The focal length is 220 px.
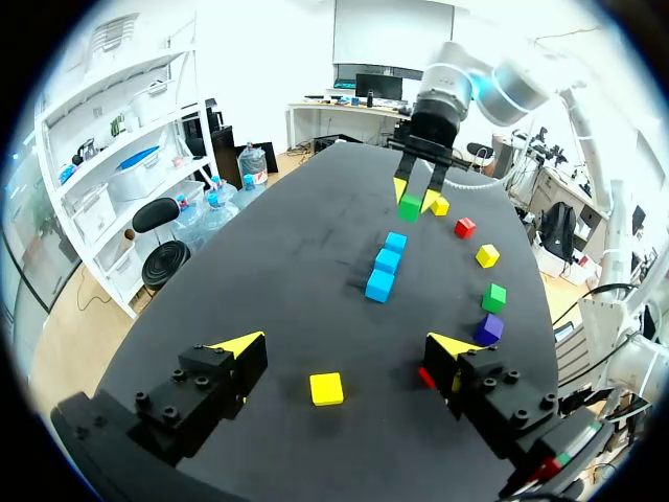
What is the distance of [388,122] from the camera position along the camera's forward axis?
8.824 feet

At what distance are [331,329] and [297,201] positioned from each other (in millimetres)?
315

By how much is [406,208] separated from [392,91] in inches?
116.51

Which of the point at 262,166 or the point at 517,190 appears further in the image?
the point at 517,190

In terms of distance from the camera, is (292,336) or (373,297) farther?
(373,297)

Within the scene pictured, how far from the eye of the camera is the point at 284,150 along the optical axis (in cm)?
280.4

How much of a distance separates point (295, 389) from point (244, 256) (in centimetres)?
23.5

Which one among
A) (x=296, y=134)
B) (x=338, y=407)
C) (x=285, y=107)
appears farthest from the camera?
(x=296, y=134)

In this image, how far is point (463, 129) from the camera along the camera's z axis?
1.701 metres

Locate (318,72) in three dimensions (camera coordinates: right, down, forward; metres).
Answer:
(-0.413, -2.844, 2.526)

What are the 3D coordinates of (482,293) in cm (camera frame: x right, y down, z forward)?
(22.8, 6.2, 31.0)

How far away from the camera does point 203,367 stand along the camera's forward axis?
0.199ft

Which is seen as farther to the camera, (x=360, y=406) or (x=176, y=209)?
(x=176, y=209)

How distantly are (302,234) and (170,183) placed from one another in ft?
4.309

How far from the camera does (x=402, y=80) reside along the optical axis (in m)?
2.140

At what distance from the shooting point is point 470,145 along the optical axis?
1682mm

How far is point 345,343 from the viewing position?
0.254 m

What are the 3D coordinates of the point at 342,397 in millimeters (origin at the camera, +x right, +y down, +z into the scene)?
(-2, 138, 182)

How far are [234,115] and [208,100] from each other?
1.635 feet

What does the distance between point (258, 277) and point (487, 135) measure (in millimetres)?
2392

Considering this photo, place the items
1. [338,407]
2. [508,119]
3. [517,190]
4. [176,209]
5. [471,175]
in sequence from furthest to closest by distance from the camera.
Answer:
[517,190], [176,209], [471,175], [508,119], [338,407]

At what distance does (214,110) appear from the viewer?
140.4 cm

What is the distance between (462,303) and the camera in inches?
11.68
